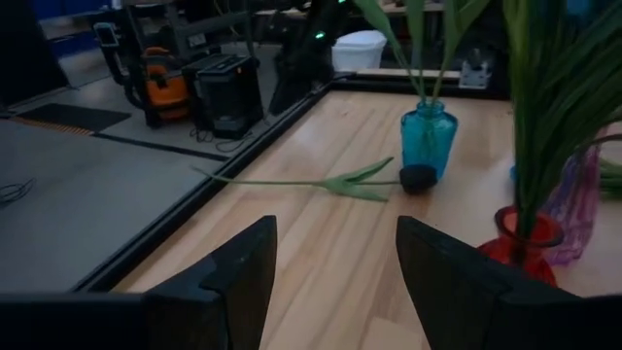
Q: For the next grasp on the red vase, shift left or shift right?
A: The side of the gripper that the red vase is on is the right.
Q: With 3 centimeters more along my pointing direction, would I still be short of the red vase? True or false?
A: true
